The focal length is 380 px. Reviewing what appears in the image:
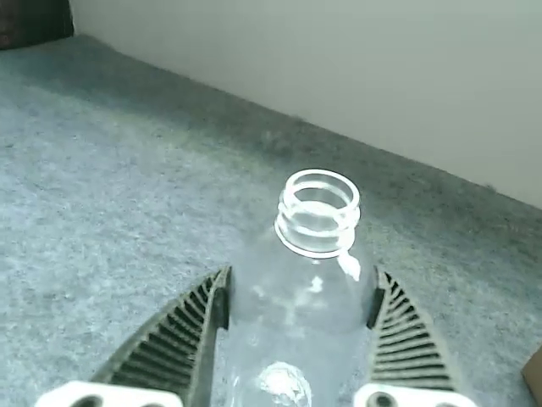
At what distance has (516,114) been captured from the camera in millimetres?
386

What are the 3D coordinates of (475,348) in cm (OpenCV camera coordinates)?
(13.4, 10.0, 26.5)

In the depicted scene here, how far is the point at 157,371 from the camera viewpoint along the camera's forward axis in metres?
0.082

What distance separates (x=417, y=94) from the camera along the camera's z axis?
427 millimetres

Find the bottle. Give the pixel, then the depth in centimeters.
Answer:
(306, 298), 10.3 centimeters

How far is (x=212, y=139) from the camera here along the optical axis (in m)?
0.452

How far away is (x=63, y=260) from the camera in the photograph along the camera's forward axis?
28.2cm

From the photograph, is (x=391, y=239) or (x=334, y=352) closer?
(x=334, y=352)

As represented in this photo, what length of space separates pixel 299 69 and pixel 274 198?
0.662 ft

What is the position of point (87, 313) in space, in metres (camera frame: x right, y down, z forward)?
(-0.126, 0.071, 0.250)

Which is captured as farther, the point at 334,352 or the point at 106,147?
the point at 106,147

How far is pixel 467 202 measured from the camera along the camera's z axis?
409mm

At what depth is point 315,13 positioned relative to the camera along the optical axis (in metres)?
0.443

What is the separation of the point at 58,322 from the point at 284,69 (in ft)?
1.266

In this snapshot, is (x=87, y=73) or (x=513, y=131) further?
(x=87, y=73)

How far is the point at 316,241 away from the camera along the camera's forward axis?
97 millimetres

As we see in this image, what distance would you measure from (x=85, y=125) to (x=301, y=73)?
26.7cm

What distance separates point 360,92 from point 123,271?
33.2 cm
